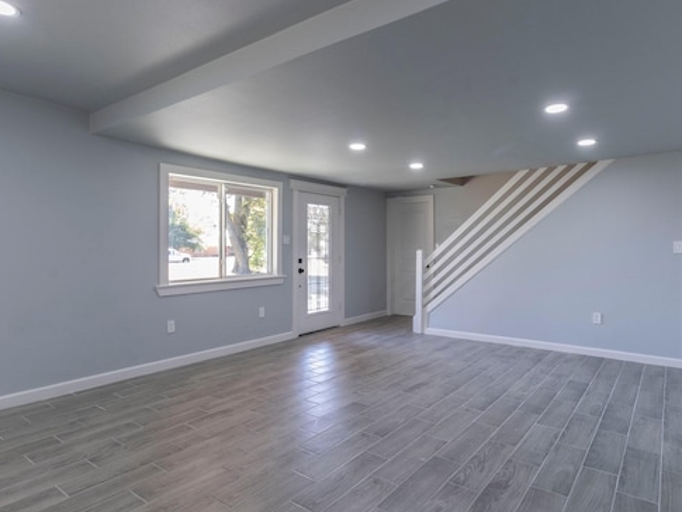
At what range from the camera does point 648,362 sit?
420 cm

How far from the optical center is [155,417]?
3165mm

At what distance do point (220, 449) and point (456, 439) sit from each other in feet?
5.01

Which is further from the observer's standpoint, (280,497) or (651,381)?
(651,381)

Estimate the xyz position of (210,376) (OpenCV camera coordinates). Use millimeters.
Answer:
(-1270, 1179, 4125)

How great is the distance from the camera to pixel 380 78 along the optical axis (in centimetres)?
241

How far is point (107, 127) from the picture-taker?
358 cm

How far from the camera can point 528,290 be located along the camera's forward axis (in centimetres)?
505

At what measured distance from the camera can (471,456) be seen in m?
2.46

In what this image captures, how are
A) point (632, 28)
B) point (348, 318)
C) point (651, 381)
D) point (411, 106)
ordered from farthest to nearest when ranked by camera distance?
1. point (348, 318)
2. point (651, 381)
3. point (411, 106)
4. point (632, 28)

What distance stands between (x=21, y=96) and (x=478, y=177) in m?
5.58

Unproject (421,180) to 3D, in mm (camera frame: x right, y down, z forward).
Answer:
(1218, -1132, 6076)

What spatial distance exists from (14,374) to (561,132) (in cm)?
491

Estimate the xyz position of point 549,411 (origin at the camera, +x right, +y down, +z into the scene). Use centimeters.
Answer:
(162, 121, 308)

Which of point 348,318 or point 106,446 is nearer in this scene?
point 106,446

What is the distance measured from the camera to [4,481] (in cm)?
236

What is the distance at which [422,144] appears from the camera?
12.9ft

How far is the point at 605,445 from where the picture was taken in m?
2.53

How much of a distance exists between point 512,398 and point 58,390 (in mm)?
3828

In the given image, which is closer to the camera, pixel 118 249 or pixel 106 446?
pixel 106 446

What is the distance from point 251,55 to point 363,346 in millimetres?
3739

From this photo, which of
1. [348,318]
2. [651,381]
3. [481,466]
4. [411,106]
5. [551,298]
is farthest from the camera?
[348,318]

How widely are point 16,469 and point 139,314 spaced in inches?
71.3
